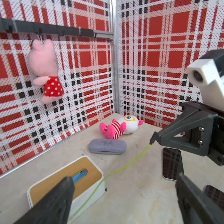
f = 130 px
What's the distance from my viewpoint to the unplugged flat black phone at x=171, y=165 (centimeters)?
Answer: Its depth is about 45.7 cm.
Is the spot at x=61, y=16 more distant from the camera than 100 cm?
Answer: No
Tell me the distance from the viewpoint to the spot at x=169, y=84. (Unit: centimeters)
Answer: Maybe 64.2 cm.
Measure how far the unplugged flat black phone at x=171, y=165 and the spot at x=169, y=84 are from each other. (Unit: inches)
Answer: Around 14.9 in, point to point.
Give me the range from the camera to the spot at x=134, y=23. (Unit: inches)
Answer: Around 26.0 in.
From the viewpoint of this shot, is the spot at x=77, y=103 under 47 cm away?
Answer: No
